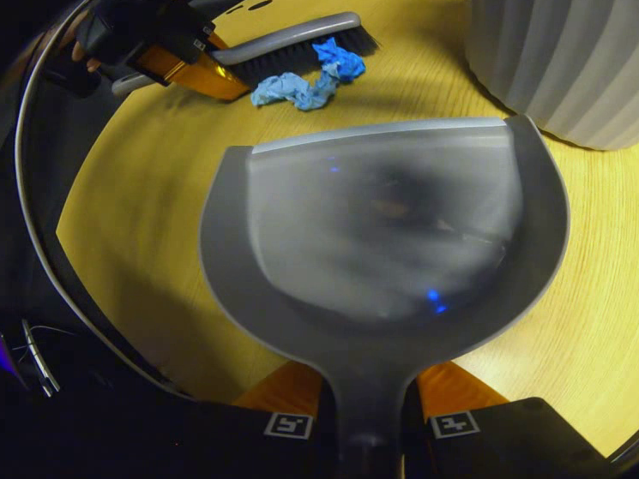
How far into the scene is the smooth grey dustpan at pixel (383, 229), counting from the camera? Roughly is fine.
147 millimeters

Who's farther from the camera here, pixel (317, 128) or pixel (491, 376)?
Pixel (317, 128)

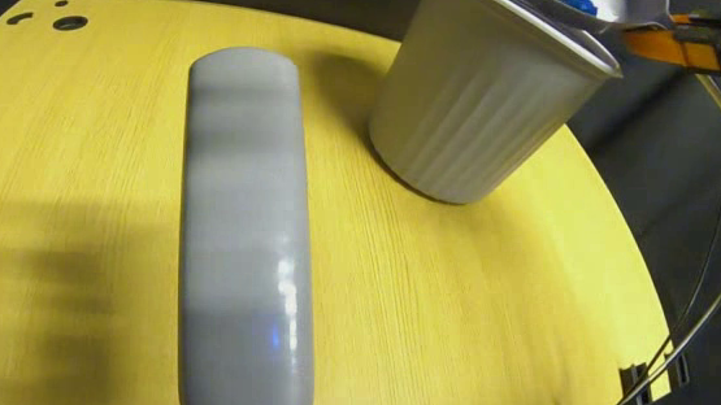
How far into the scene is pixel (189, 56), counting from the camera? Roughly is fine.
504 millimeters

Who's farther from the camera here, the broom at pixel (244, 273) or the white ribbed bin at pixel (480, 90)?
The white ribbed bin

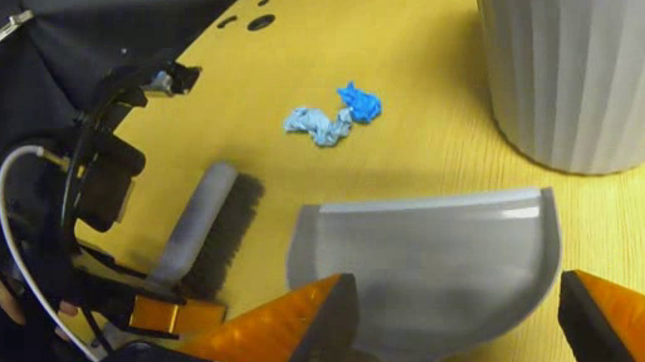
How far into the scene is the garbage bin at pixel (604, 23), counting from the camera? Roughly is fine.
157 millimeters

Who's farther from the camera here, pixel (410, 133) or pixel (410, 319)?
Pixel (410, 133)

